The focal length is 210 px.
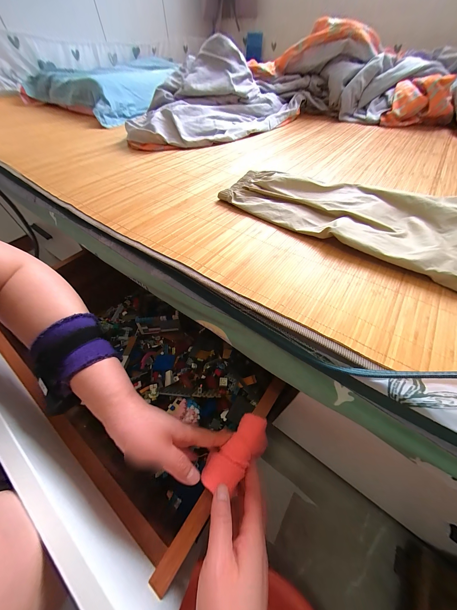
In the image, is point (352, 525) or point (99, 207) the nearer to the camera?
point (99, 207)

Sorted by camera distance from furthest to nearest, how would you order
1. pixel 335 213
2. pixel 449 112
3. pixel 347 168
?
pixel 449 112
pixel 347 168
pixel 335 213

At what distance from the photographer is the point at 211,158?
51.3 centimetres

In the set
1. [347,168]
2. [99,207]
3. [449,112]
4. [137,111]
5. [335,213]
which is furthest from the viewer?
[137,111]

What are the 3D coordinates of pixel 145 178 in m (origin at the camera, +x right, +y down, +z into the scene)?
(-0.178, -0.269, 0.446)

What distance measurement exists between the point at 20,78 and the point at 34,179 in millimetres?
837

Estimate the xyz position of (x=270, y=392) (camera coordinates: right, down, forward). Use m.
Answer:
(0.064, 0.131, 0.315)

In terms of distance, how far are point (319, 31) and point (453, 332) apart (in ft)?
3.218

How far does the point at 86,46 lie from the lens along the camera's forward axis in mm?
949

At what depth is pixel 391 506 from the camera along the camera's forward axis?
398 millimetres

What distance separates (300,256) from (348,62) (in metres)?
0.875

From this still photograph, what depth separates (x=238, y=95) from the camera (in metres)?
0.639

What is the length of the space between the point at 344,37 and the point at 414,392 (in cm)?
104.1

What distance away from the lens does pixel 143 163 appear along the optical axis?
50.4 cm

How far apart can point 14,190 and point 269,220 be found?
2.093 ft

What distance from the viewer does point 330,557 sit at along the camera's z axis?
1.398 ft

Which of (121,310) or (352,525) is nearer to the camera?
(352,525)

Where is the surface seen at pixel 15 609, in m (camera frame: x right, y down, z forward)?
(-0.145, 0.208, 0.143)

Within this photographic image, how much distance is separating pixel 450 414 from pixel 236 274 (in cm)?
22.2

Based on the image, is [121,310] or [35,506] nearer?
[35,506]

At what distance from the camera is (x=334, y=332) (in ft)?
0.672

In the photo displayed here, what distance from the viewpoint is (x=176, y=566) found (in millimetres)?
212

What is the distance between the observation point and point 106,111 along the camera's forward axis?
73.2cm
